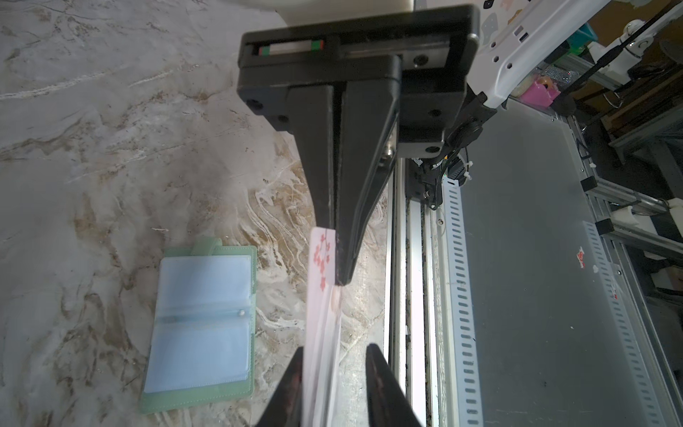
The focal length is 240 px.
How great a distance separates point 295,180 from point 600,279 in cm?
64.8

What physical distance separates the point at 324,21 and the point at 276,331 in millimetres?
285

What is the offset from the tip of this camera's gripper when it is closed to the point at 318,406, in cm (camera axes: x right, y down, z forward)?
(-0.5, 0.3, -1.8)

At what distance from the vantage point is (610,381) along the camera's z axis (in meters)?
0.41

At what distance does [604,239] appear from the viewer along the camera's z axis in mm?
551

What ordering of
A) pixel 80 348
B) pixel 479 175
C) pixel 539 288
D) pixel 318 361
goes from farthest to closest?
pixel 479 175
pixel 539 288
pixel 80 348
pixel 318 361

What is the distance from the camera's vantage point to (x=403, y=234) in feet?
1.31

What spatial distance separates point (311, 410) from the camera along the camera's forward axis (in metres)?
0.07

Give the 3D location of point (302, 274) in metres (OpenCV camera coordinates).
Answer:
(-0.046, 0.063, 0.327)

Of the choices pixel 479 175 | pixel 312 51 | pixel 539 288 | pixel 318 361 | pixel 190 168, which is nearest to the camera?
pixel 318 361

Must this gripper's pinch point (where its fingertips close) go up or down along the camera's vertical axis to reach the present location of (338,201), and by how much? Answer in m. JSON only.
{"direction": "up", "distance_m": 0.060}

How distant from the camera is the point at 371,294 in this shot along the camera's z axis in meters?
0.34

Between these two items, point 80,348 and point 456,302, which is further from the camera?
point 456,302

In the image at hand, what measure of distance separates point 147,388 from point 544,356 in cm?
55.0

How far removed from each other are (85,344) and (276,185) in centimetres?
26.4

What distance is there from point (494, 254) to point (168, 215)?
1.718 ft

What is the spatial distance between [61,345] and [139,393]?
87 mm

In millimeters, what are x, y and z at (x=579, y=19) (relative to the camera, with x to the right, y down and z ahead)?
(257, -204, 256)

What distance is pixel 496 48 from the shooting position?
30.4cm

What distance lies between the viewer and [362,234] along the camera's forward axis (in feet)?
0.42

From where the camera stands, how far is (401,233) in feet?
1.31

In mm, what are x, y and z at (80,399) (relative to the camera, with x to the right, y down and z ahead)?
(-243, 153, 226)

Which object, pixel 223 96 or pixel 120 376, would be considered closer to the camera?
pixel 120 376

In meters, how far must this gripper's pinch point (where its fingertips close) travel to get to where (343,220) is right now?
0.05

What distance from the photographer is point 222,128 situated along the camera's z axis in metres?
0.37

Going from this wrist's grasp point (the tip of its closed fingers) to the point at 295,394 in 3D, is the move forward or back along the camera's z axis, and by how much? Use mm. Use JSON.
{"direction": "back", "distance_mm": 24}

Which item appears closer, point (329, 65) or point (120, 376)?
point (329, 65)
